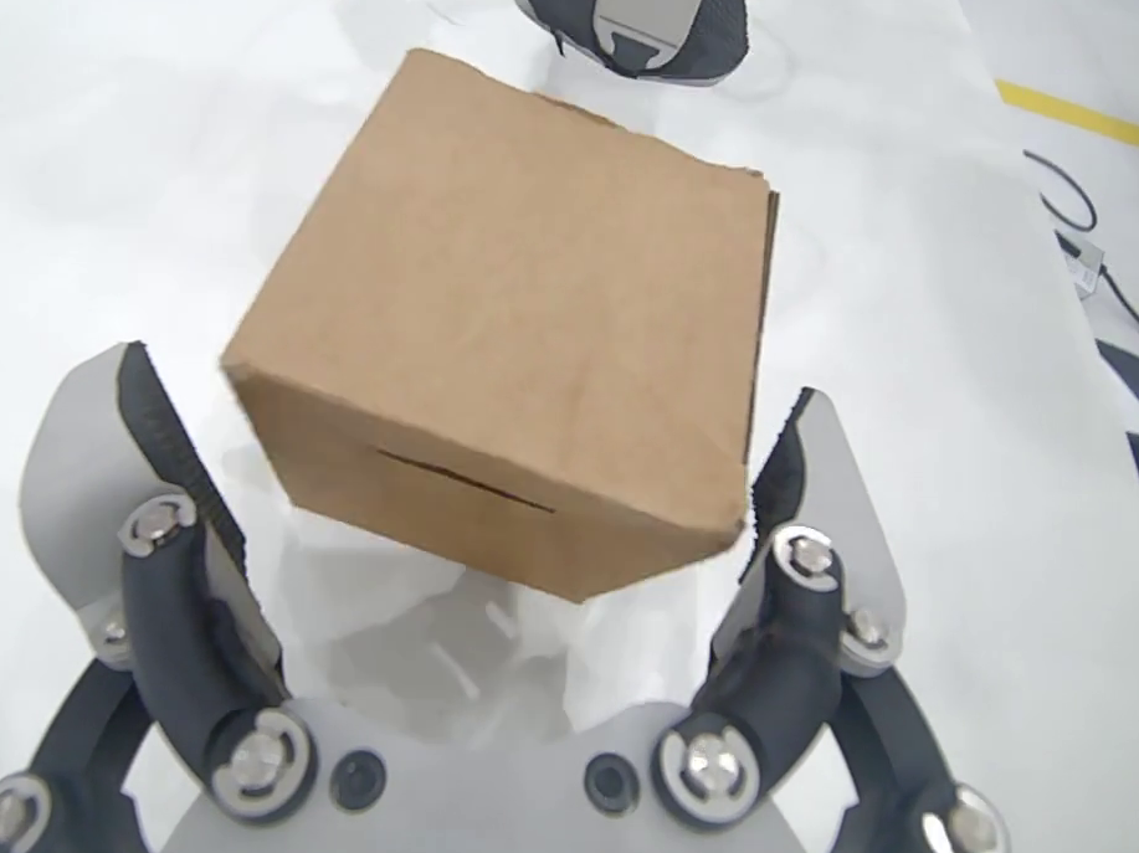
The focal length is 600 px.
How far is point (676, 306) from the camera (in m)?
0.100
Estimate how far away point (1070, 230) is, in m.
1.176
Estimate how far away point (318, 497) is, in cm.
13.4
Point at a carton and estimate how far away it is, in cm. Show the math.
Location: (513, 319)
Endpoints: (284, 248), (750, 423)
Size in the image = sqrt((750 - 284)^2 + (423 - 248)^2) = 498 px
Actual size: about 7.8 cm
Distance = focal length * actual size / size in the image = 600 * 7.8 / 498 = 9.4 cm
